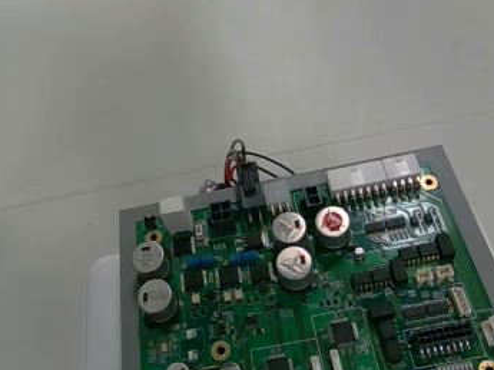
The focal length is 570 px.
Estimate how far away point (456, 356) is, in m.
0.25
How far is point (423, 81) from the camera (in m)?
0.54
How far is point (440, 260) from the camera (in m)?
0.28
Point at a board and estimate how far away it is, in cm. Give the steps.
Location: (393, 339)
Opposite edges: (141, 354), (486, 296)
Size in the image = sqrt((486 - 141)^2 + (354 - 296)^2) = 350 px
True size ≈ 17.1 cm
Depth = focal length * true size / size in the image = 570 * 17.1 / 350 = 27.8 cm
